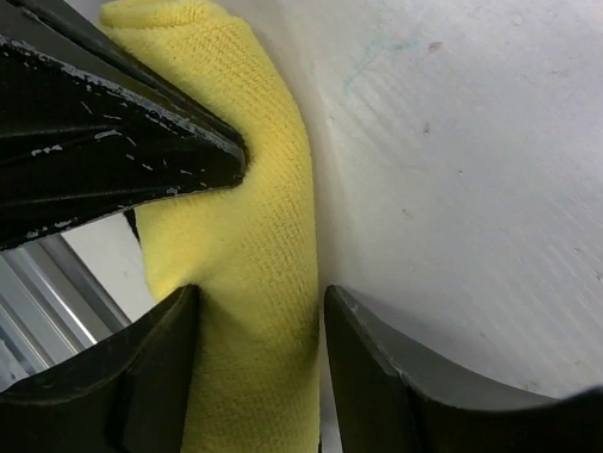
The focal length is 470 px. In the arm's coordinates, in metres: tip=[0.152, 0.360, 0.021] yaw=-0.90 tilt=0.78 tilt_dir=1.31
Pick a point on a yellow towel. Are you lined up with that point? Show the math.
Yellow towel: at (240, 243)
Spot straight below the gripper: (260, 296)
Offset right in the image ≈ -0.001 m
Offset up in the image ≈ 0.020 m
Image right, in the arm's axes = (cos(yaw), sin(yaw)) = (cos(-0.90), sin(-0.90)) = (0.622, -0.783)
Image up, in the arm's axes = (-sin(yaw), cos(yaw)) = (0.783, 0.622)
Move = offset right × image right + offset up × image up = -0.001 × (0.622, -0.783) + 0.020 × (0.783, 0.622) = (0.015, 0.013) m
Goal = tip + move = (0.152, 0.360) + (0.015, 0.013) = (0.167, 0.373) m
Distance to move = √(0.015² + 0.013²) = 0.01985 m
Lined up (within 0.02 m)? 0.01985 < 0.02, so yes
